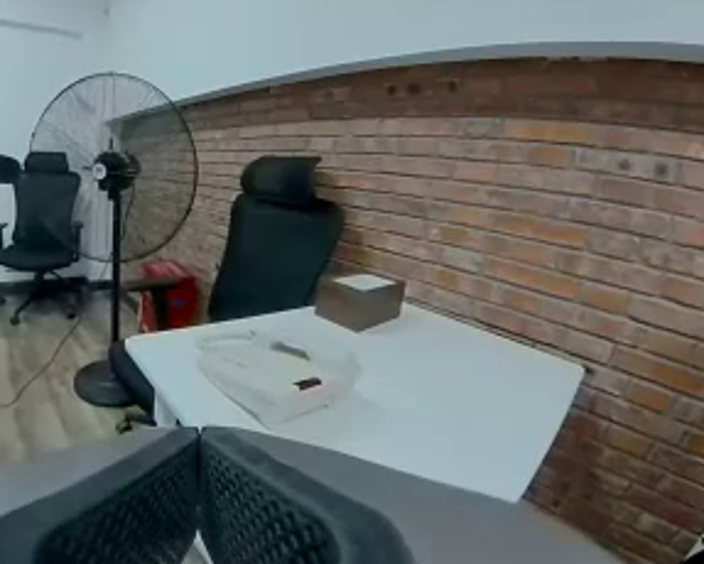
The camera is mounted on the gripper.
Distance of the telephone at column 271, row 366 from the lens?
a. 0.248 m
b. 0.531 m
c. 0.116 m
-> b
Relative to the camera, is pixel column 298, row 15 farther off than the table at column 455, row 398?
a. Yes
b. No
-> a
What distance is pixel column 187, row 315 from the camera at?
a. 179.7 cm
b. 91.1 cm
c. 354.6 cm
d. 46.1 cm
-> a
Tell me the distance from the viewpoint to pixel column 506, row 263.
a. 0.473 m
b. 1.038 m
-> b
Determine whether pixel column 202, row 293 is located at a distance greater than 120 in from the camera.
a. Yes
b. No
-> b
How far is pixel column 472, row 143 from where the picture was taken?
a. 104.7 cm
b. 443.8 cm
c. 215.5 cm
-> a
